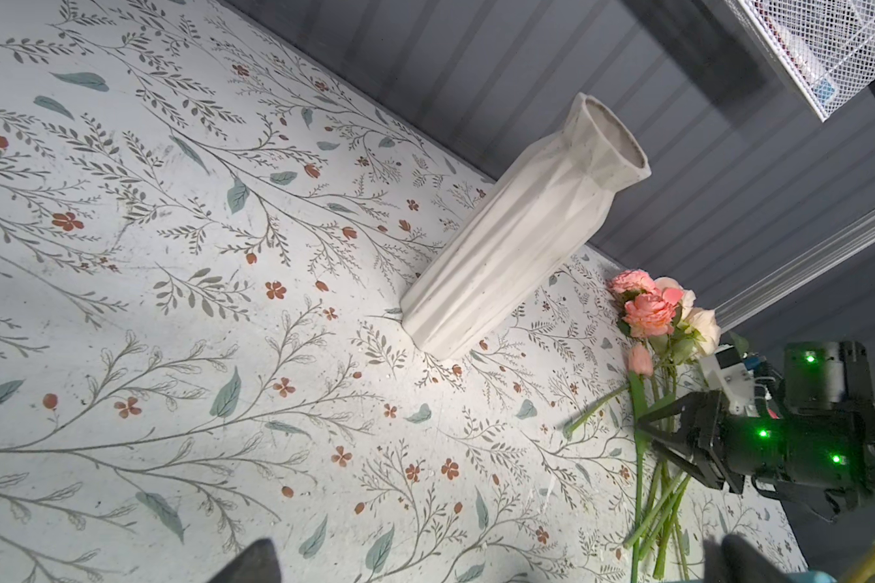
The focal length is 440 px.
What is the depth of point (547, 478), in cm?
43.2
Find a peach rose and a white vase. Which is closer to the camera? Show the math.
Peach rose: at (648, 314), depth ≈ 65.8 cm
White vase: at (544, 210), depth ≈ 30.7 cm
Compare the depths: 30.7 < 65.8
Answer: white vase
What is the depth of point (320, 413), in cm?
32.4
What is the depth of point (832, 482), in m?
0.384
